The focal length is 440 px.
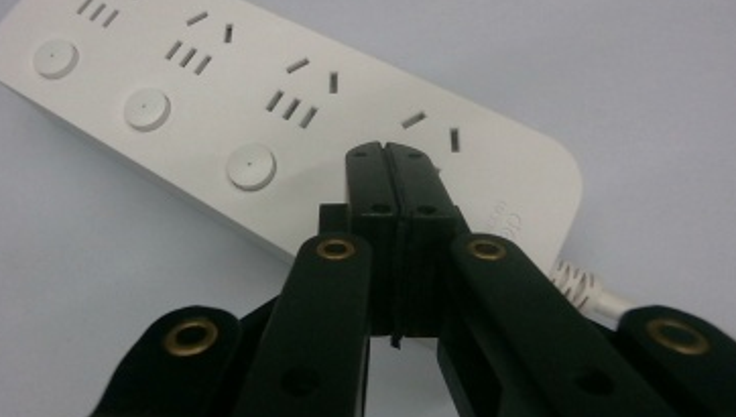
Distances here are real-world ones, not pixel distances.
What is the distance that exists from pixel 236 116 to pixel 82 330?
0.310 ft

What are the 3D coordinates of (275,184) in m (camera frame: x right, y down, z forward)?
(-0.028, -0.007, 0.133)

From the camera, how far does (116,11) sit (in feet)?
0.511

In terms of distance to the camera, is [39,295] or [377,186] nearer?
[377,186]

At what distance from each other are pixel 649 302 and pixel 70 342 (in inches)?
7.77

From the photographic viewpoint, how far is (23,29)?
15.5cm

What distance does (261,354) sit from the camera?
55 mm

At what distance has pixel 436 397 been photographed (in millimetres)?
141

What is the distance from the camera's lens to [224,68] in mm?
146

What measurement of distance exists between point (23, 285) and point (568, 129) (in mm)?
211

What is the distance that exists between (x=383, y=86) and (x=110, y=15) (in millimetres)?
104

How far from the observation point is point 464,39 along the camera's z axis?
18.1 cm

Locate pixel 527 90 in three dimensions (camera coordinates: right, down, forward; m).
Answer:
(0.062, -0.046, 0.172)

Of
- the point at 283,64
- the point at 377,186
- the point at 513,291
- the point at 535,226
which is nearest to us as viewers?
the point at 513,291

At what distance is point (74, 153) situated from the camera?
0.175m

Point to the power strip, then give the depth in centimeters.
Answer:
(228, 100), 14.2 centimeters

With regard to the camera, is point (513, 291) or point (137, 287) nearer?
point (513, 291)

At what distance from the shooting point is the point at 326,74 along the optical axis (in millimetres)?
143
